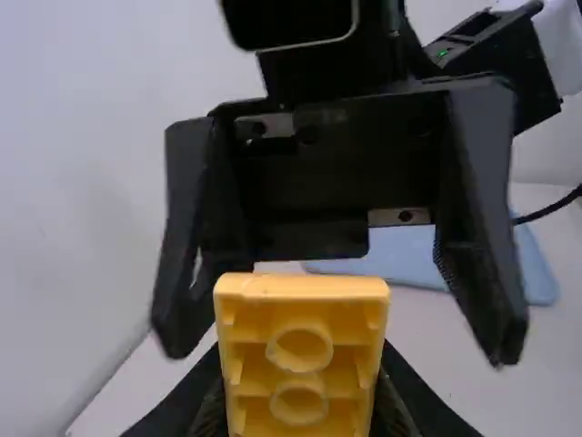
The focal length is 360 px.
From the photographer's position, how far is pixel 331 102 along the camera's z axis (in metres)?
0.122

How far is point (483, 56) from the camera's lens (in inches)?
6.51

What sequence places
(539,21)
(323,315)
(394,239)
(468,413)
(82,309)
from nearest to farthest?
(323,315)
(539,21)
(468,413)
(82,309)
(394,239)

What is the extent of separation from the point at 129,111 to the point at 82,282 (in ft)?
0.720

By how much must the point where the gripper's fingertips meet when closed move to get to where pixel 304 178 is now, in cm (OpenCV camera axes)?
(0.2, -5.1, 4.4)

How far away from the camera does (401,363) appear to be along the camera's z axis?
0.073m

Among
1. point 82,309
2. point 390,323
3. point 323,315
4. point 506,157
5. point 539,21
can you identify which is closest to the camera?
point 323,315

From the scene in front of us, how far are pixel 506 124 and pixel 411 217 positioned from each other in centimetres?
5.4

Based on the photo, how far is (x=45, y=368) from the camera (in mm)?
373

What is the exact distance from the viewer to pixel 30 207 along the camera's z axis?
13.62 inches

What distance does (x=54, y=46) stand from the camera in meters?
0.356

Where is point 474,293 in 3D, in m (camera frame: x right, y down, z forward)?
(0.044, 0.018, 0.088)

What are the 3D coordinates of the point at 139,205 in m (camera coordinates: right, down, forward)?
(-0.217, -0.023, 0.483)

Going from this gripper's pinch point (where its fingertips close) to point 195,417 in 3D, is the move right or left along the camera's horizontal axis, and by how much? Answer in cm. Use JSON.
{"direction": "left", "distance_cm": 1.7}

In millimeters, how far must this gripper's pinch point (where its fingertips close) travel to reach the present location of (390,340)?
404

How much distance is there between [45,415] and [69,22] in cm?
41.7

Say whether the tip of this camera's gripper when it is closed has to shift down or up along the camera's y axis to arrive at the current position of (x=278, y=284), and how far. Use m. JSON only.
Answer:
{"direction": "up", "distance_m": 0.023}

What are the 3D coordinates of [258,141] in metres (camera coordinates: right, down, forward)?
(-0.016, -0.032, 0.140)

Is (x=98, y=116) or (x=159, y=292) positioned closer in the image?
(x=159, y=292)

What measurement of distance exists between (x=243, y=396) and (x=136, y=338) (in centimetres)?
48.7

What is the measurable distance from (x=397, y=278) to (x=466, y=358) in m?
0.159

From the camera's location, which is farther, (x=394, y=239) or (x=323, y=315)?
(x=394, y=239)

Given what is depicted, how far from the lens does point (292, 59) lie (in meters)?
0.123

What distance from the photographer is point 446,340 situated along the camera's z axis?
17.94 inches

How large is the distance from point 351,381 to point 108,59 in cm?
47.6

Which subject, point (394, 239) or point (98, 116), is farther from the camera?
point (394, 239)

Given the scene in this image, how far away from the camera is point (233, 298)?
6.4 cm
